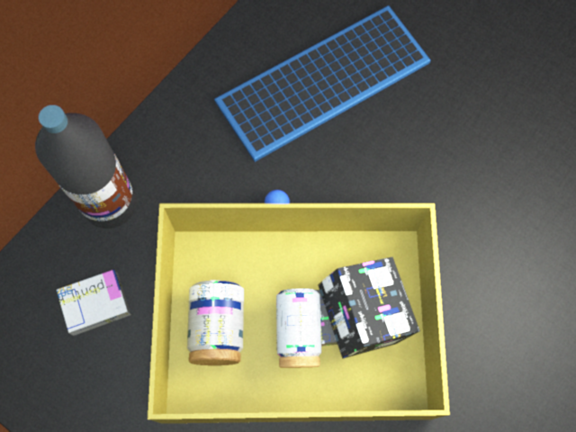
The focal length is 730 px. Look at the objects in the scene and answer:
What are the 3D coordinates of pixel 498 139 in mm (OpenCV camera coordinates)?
(358, -130, 1227)

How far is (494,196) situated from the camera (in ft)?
3.920

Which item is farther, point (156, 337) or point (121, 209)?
point (121, 209)

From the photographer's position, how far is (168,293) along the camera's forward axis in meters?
1.103

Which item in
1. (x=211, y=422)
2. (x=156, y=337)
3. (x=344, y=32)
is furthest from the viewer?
(x=344, y=32)

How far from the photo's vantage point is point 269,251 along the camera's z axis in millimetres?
1159

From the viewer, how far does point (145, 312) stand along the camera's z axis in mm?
1130

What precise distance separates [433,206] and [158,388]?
18.42 inches

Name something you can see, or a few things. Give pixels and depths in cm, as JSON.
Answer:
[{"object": "jar", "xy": [298, 328], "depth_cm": 103.2}, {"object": "keyboard", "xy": [321, 82], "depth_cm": 124.0}, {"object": "box", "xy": [93, 302], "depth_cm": 110.6}, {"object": "bottle", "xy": [85, 166], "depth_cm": 95.2}]

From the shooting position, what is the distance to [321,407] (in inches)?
42.64

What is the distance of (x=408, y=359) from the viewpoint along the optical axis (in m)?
1.106

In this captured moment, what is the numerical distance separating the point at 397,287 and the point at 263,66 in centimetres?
46.8

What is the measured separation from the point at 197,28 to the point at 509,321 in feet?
4.217

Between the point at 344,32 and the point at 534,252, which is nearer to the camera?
the point at 534,252

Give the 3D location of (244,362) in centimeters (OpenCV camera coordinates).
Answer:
(-6.6, 22.1, 110.4)

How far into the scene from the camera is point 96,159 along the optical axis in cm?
95.9

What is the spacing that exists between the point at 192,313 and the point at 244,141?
309 mm

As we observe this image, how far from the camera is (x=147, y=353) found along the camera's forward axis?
3.642 feet
